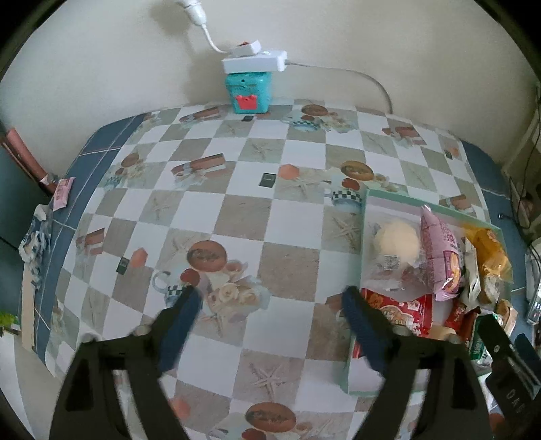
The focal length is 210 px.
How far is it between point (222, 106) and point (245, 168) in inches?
8.75

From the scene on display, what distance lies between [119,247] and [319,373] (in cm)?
31.6

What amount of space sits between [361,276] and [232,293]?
137mm

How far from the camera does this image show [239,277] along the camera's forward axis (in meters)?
0.227

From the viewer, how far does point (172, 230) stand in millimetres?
261

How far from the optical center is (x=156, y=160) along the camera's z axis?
1.090 feet

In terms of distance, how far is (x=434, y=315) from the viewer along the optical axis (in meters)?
0.179

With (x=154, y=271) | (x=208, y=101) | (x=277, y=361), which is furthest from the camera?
(x=208, y=101)

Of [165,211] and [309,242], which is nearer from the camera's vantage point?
[309,242]

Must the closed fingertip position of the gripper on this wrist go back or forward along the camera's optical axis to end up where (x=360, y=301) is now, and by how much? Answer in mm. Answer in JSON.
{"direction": "back", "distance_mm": 35}

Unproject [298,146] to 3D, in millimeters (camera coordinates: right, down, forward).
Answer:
(45, -140, 313)

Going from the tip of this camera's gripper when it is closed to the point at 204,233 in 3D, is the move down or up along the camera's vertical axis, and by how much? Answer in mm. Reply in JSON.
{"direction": "up", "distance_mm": 34}

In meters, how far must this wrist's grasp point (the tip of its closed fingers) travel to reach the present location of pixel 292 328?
0.097

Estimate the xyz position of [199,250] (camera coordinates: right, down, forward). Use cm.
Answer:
(-8.6, 2.2, 24.5)

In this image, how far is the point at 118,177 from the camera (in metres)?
0.327

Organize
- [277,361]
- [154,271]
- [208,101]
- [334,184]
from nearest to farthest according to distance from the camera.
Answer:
[277,361], [154,271], [334,184], [208,101]

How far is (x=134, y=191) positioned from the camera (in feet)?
0.994

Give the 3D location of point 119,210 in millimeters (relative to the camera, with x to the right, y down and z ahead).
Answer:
(-259, -38, 288)

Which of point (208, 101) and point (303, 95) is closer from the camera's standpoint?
point (303, 95)

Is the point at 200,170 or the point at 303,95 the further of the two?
the point at 303,95

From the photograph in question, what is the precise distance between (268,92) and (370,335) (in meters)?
0.414

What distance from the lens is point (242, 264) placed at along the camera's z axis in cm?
23.4

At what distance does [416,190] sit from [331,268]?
19.7 centimetres

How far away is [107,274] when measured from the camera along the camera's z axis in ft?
0.777

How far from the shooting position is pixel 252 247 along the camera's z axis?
0.242 metres

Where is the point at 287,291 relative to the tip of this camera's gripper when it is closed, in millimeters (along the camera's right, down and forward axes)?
(19, 28, 86)

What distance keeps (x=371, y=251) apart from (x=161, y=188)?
1.022ft
